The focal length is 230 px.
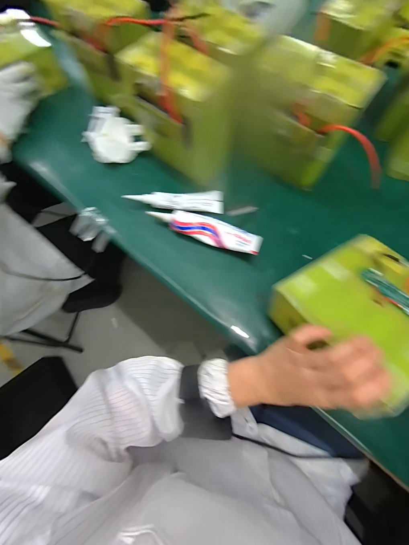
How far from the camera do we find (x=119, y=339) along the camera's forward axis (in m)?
1.106

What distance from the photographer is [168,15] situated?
0.323 m

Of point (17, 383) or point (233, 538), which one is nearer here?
point (233, 538)

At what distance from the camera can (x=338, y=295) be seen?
24.5 cm

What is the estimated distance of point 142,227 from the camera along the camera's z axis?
39.4cm

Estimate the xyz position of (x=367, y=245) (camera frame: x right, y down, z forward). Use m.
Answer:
(0.193, -0.033, 0.273)

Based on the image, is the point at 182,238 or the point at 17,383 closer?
the point at 182,238

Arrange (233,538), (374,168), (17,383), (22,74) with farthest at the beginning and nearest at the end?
(17,383) > (22,74) > (374,168) > (233,538)

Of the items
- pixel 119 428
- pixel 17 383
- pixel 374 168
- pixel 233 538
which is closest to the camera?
pixel 233 538

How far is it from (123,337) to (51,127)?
886 mm

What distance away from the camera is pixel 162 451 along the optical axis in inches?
11.88

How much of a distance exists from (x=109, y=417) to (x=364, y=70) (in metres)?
0.480

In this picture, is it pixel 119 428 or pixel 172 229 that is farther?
pixel 172 229

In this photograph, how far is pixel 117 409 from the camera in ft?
0.805

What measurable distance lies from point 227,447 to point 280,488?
0.079 m

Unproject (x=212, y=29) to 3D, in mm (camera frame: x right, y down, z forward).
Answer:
(11, -333, 316)

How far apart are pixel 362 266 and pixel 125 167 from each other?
424mm

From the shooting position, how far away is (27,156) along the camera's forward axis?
45.1cm

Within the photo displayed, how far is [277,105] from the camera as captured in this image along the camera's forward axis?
0.984 feet

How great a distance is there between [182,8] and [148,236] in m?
0.331

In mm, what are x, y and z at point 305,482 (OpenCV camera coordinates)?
(136, 284, 313)

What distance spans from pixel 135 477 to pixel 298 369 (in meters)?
0.203

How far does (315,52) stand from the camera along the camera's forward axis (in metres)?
0.289
